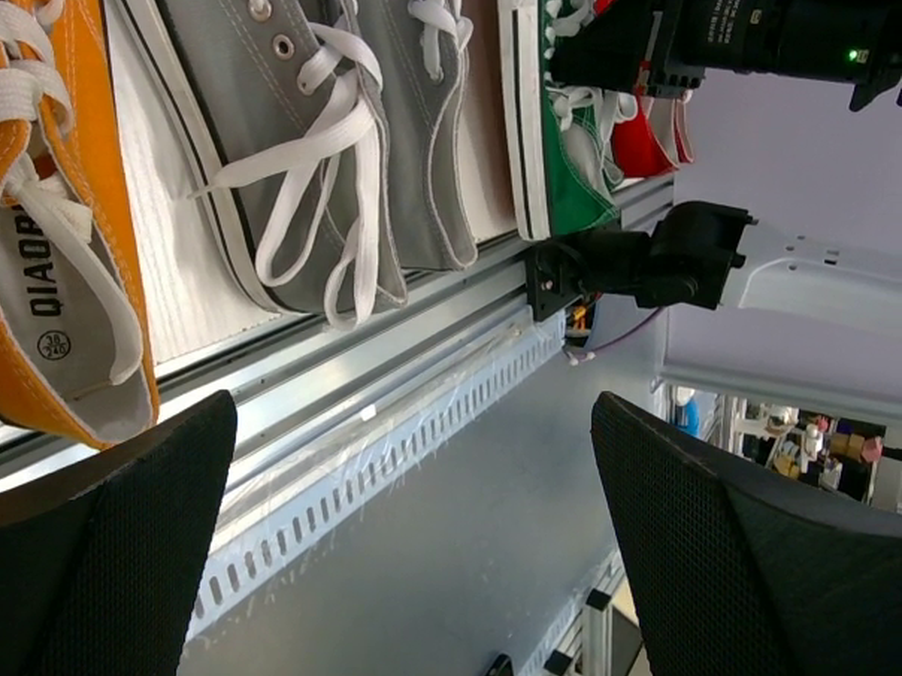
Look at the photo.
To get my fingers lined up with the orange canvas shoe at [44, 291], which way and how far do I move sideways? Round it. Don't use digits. Left: five inches.
